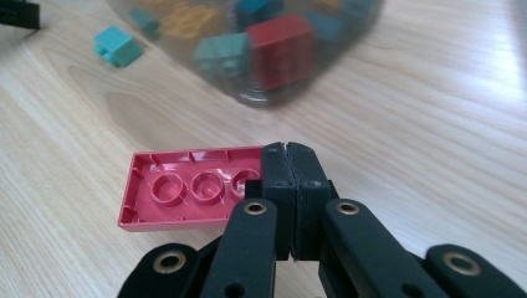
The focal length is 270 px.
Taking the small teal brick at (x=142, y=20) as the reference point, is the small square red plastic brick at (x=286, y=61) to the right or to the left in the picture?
Right.

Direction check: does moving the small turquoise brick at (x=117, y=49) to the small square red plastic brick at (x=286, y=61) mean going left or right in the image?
Right.

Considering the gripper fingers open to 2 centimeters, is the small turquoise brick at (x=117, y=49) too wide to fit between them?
Yes.

